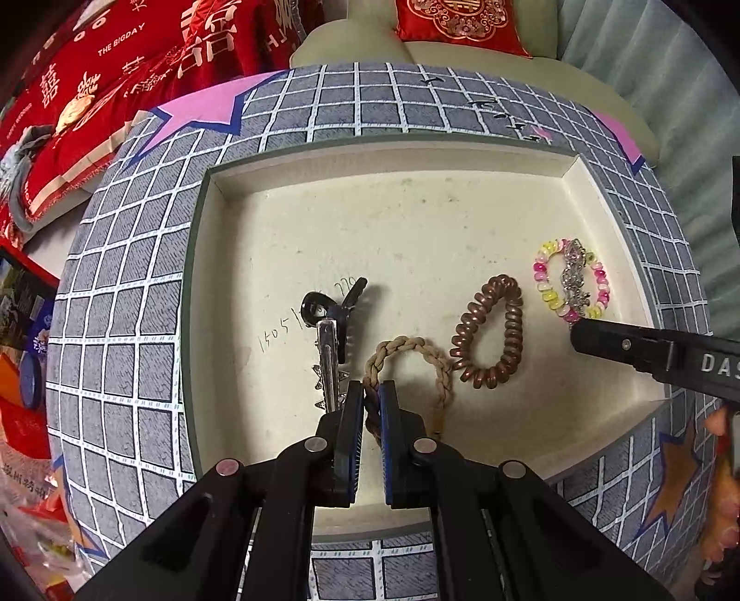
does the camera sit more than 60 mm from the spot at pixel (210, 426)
yes
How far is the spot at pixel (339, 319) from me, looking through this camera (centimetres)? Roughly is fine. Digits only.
13
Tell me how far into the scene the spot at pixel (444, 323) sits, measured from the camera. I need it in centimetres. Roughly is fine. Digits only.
15
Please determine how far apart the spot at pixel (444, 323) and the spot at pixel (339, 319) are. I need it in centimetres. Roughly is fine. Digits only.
6
